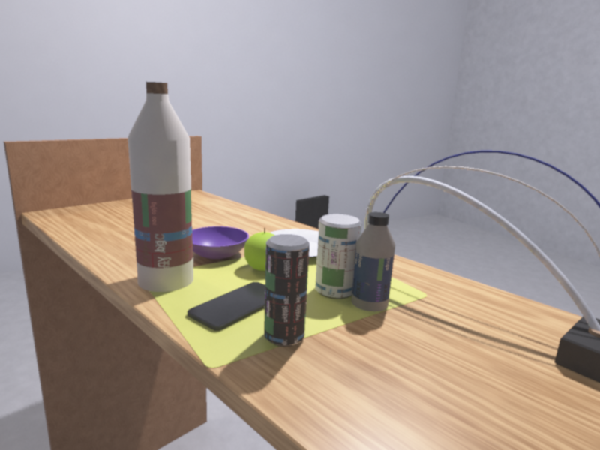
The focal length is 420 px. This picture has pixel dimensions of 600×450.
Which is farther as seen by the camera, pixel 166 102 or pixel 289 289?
pixel 166 102

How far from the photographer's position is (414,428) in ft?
1.331

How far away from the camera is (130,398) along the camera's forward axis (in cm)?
136.7

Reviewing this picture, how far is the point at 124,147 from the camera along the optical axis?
116.2 cm

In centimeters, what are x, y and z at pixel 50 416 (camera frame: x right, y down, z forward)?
(-70.8, 54.4, 119.5)

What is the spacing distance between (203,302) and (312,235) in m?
0.368

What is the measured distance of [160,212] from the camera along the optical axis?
620mm

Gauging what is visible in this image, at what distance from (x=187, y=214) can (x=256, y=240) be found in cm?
13.3

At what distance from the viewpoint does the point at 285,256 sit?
0.488m

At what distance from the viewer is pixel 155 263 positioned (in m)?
0.642

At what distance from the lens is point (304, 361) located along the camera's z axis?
502 mm

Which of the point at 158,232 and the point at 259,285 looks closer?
the point at 158,232

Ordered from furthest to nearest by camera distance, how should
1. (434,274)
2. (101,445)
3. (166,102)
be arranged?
1. (101,445)
2. (434,274)
3. (166,102)

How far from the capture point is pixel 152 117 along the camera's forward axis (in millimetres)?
595

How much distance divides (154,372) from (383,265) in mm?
1097

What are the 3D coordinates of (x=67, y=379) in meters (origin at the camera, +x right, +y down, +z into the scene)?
(-0.665, 0.444, 1.206)

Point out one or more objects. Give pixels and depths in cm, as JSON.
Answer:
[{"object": "phone", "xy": [229, 307], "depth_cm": 60.2}, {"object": "bottle", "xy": [161, 194], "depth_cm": 61.3}, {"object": "can", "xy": [337, 255], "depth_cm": 63.6}, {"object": "bowl", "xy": [218, 239], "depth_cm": 86.3}]

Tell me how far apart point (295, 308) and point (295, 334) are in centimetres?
3.7
